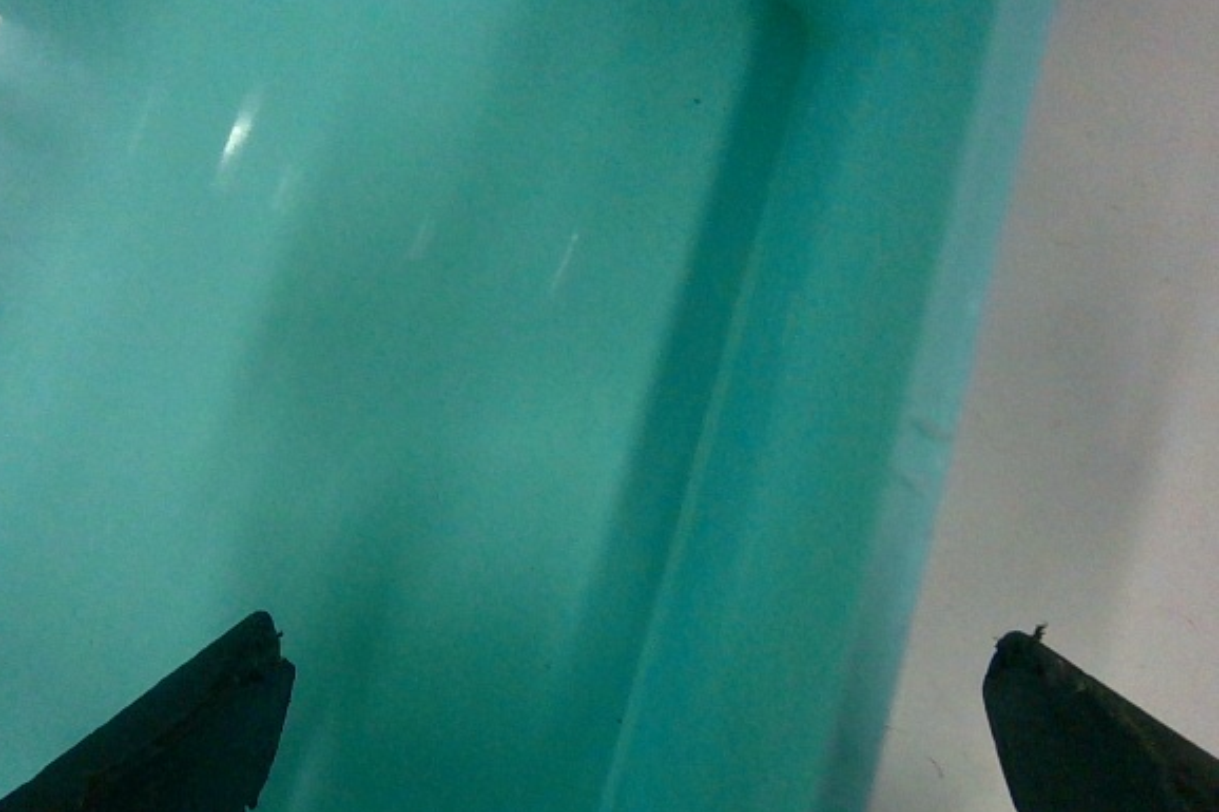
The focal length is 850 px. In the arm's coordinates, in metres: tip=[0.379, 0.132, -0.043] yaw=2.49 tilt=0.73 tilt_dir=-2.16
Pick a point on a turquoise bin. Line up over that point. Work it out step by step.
Turquoise bin: pixel (481, 304)
Going straight down, the gripper lands at: (628, 637)
Error right in the picture ≈ -0.029 m
Error up in the picture ≈ 0.065 m
Picture right, in the arm's axes = (cos(yaw), sin(yaw)) = (cos(2.49), sin(2.49)) = (-0.795, 0.606)
Picture up, in the arm's axes = (-sin(yaw), cos(yaw)) = (-0.606, -0.795)
Move = error right × picture right + error up × picture up = -0.029 × (-0.795, 0.606) + 0.065 × (-0.606, -0.795) = (-0.016, -0.069) m
Target = tip + move = (0.379, 0.132) + (-0.016, -0.069) = (0.363, 0.063) m
Length of the move = √((-0.016)² + (-0.069)²) = 0.071 m
Lined up before moving (within 0.02 m)? 0.071 ≥ 0.02, so no
